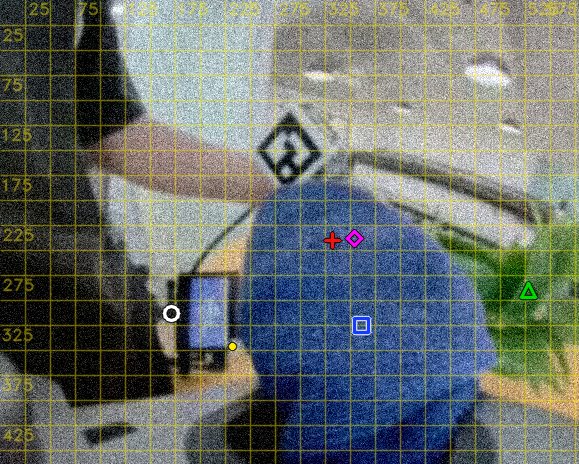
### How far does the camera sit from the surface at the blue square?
4.6 cm or so.

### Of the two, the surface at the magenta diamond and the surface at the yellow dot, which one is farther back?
The more distant is the surface at the yellow dot.

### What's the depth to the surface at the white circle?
Roughly 27.5 cm.

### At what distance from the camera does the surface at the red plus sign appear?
Approximately 6.4 cm.

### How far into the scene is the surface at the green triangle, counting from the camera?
It's roughly 7.8 cm from the lens.

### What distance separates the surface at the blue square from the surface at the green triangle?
My estimate is 14.1 cm.

